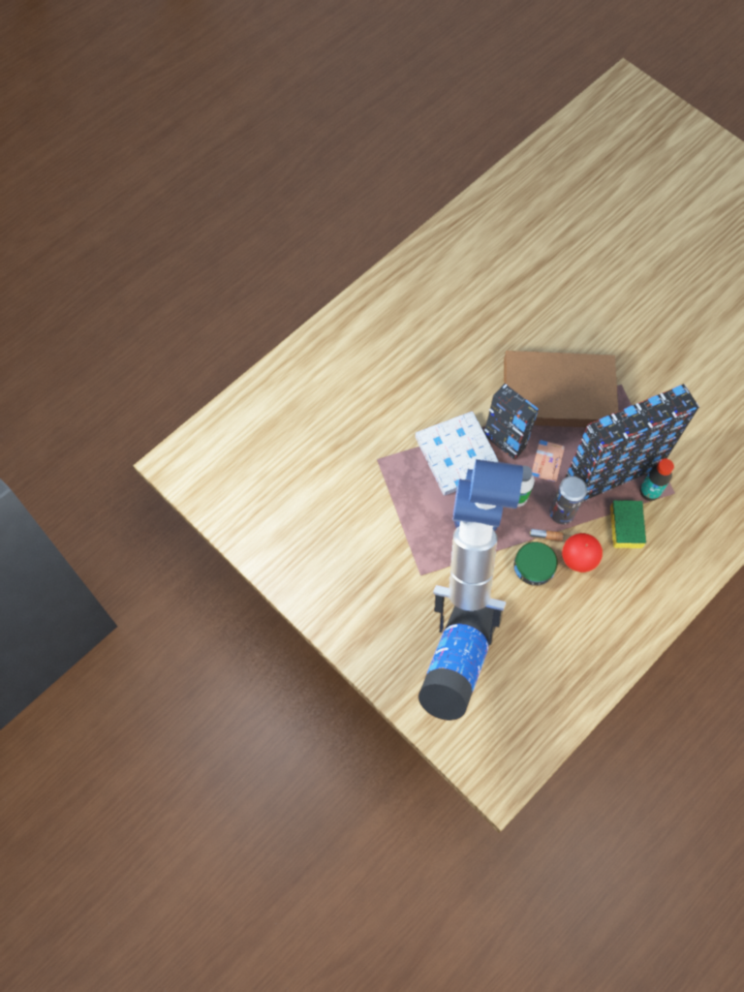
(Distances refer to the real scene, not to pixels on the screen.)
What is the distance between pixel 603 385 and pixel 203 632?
4.024ft

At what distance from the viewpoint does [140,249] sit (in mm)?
3232

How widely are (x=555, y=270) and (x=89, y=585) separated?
145.8cm

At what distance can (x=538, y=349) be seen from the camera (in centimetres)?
231.8

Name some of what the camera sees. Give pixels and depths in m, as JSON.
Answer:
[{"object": "box", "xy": [632, 440], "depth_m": 1.954}, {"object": "sponge", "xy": [628, 524], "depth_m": 2.119}]

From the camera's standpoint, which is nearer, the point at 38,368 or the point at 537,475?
the point at 537,475

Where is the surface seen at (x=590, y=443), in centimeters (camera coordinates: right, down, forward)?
(41.0, -9.9, 196.7)

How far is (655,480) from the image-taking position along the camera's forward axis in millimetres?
2092

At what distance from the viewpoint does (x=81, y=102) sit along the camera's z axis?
3.46 m

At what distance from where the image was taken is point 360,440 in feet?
7.31

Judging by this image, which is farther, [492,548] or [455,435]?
[455,435]

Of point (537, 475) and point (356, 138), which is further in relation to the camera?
point (356, 138)

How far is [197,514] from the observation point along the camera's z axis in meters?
2.16

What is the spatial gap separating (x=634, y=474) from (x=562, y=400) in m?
0.22

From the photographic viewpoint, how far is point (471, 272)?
2.40m

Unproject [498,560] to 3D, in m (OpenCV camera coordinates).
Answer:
(0.257, 0.131, 2.124)

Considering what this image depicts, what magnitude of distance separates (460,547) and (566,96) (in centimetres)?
228.2

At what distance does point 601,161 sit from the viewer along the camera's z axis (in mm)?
2524
